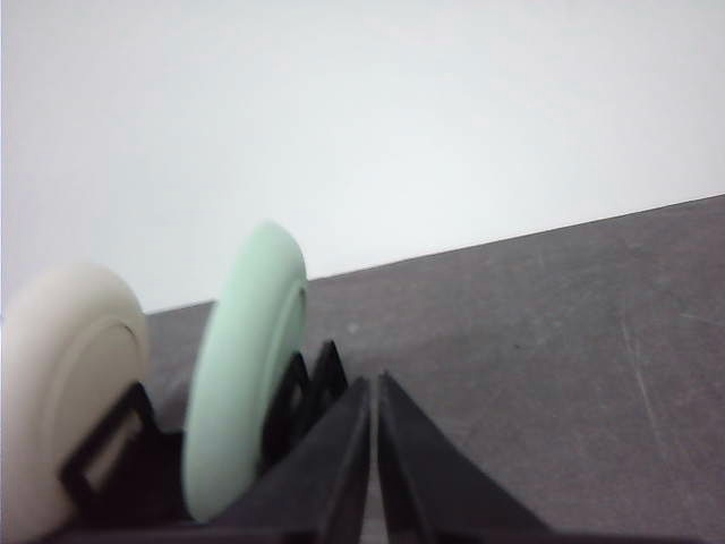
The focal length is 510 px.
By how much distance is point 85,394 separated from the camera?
1.184 feet

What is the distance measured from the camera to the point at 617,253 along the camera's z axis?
23.60 inches

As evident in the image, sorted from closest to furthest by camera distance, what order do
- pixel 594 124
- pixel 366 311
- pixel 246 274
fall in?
pixel 246 274 → pixel 366 311 → pixel 594 124

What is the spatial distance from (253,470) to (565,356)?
27.5 cm

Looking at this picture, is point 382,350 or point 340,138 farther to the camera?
point 340,138

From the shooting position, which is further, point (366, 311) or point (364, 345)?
point (366, 311)

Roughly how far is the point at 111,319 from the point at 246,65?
0.436m

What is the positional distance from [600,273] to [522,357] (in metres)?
0.175

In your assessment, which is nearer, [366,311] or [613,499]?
[613,499]

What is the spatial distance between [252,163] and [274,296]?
0.481 metres

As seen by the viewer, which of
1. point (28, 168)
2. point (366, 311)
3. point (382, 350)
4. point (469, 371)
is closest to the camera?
point (469, 371)

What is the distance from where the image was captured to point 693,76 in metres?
0.640

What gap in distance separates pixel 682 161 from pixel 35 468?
0.764 meters

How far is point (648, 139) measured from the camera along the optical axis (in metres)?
0.673

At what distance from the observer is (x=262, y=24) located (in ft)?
2.172

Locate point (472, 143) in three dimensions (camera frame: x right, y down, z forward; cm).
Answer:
(13.6, -17.3, 69.5)

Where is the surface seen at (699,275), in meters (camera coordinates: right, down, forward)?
(0.323, 0.005, 0.508)

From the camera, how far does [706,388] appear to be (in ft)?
1.191

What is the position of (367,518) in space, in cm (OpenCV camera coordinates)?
(-0.3, 16.1, 33.5)

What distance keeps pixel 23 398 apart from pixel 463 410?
0.988 ft

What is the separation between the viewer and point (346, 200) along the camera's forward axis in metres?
0.740

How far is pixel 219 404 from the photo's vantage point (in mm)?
265

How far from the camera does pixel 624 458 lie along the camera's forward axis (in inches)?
12.81
